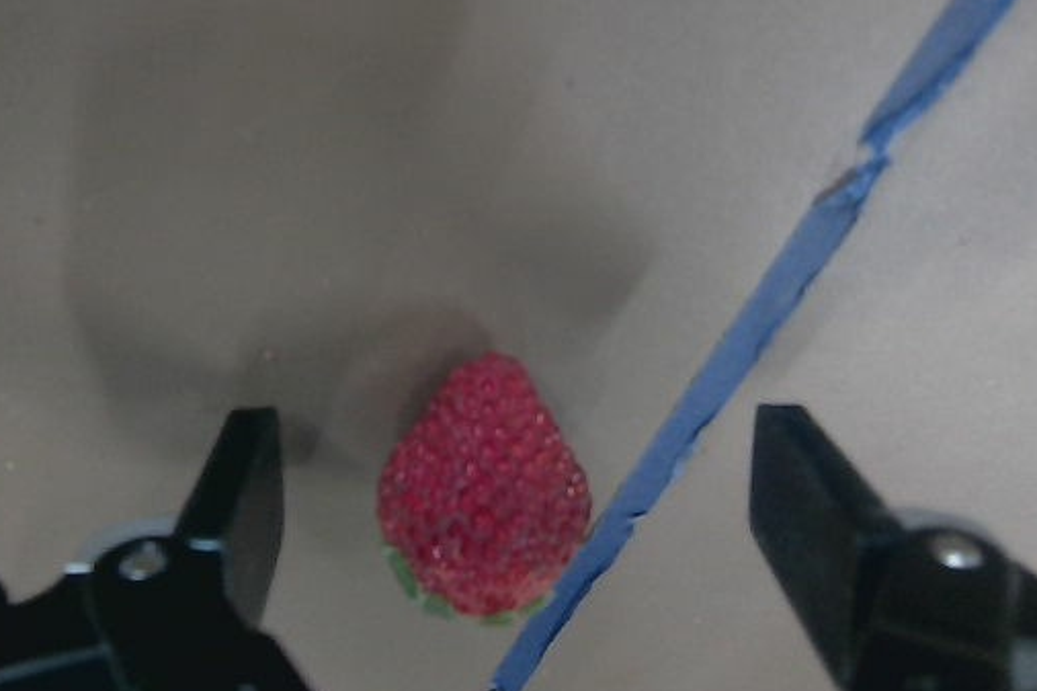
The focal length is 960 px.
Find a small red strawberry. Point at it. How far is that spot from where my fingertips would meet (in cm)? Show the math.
Where the fingertips would meet: pixel (515, 443), depth ~ 15.9 cm
Small red strawberry: pixel (482, 489), depth ~ 13.5 cm
Forward = object depth - fingertip depth = 13.5 - 15.9 = -2.4 cm
Right of the fingertips ~ -0.6 cm
Down from the fingertips ~ 0.1 cm
Straight-line distance = sqrt(forward**2 + right**2 + down**2) = sqrt((-2.4)**2 + (-0.6)**2 + 0.1**2) = 2.5 cm
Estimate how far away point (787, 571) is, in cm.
13.5
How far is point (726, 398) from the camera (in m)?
0.170
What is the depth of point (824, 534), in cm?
12.0
